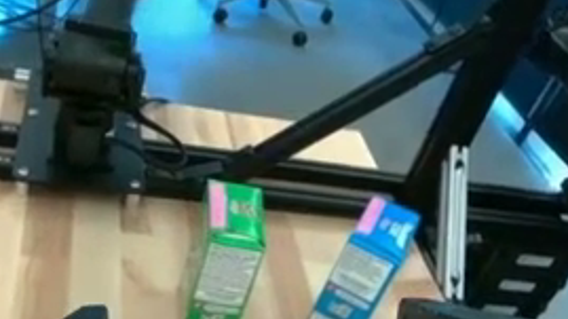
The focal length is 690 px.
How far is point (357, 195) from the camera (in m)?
0.77
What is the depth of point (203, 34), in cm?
343.9
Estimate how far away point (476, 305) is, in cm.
86.6
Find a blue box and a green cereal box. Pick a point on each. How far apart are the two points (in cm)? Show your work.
Blue box: at (376, 250), depth: about 52.0 cm
Green cereal box: at (226, 258), depth: about 49.3 cm
Offset in the image plane: about 11.6 cm
Depth offset = 52.0 - 49.3 = 2.7 cm
Distance = sqrt(offset in the image plane^2 + depth offset^2) = sqrt(11.6^2 + 2.7^2) = 11.9 cm
